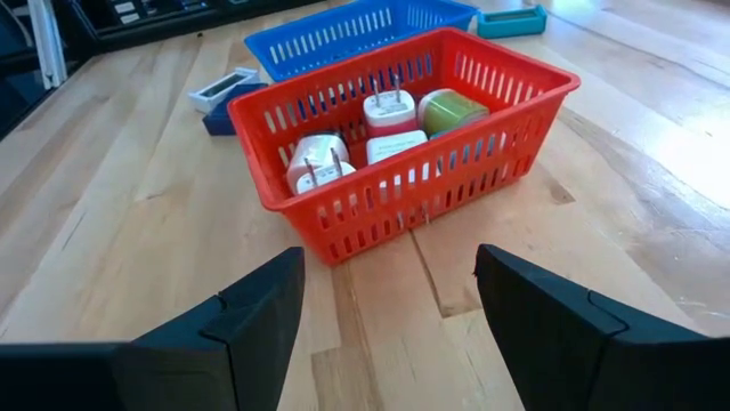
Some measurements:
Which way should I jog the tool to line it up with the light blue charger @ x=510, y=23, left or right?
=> right
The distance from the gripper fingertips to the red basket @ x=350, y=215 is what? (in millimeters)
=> 57mm
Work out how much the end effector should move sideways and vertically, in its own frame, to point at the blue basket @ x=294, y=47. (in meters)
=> 0.07m left, 0.07m up
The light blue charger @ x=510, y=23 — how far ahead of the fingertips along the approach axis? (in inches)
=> 12in
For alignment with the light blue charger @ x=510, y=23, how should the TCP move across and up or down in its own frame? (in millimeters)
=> 128mm right, 94mm up
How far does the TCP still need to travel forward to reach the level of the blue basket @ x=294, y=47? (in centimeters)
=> 25cm
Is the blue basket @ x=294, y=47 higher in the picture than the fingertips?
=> yes
